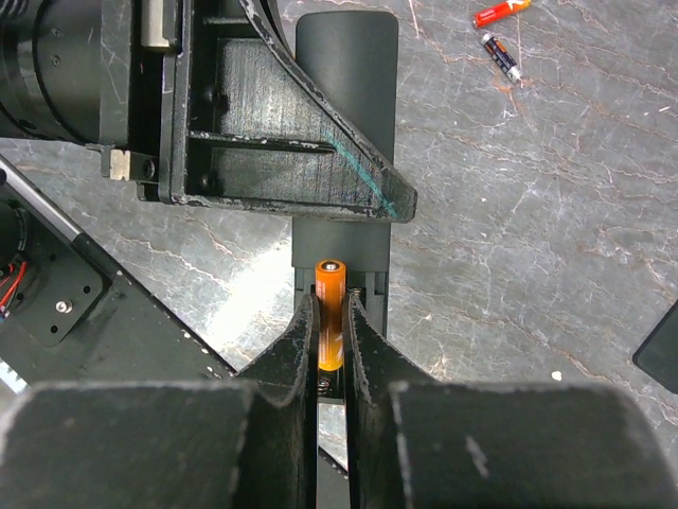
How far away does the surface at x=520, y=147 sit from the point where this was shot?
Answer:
roughly 12.2 inches
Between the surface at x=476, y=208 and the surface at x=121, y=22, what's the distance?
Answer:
roughly 9.9 inches
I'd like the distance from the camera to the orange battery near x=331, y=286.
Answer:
roughly 5.5 inches
